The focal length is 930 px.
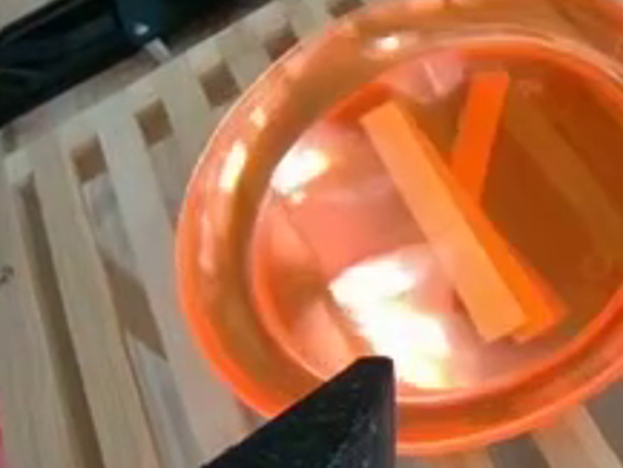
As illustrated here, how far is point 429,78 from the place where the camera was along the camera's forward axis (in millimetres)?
298

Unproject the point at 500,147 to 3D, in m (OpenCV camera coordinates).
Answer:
(0.058, -0.026, 0.277)

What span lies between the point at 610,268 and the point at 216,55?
18.3cm

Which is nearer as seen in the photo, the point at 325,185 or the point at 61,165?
the point at 325,185

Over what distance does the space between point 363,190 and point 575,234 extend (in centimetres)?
6.9

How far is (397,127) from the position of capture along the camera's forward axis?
0.295 metres

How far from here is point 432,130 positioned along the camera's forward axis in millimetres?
290

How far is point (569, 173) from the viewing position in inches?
10.32

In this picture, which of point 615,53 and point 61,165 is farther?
point 61,165

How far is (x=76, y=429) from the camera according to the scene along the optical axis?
0.956 ft

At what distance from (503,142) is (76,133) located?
17.1cm

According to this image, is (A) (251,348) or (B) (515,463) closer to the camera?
(B) (515,463)

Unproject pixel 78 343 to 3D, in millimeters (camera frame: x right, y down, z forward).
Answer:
(-71, 34, 309)

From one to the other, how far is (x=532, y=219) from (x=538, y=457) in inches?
2.71

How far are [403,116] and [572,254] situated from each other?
7.7cm

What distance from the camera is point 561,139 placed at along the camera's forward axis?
27.0 centimetres

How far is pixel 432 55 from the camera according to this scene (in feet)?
0.981

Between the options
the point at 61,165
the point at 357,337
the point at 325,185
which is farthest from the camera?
the point at 61,165

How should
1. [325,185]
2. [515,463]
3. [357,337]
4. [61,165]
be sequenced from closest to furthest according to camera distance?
[515,463]
[357,337]
[325,185]
[61,165]

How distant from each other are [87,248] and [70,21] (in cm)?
40.7

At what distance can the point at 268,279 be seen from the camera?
10.83 inches

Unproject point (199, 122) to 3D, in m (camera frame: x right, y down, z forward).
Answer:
(-0.038, -0.040, 0.344)

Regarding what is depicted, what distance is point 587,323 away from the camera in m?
0.231
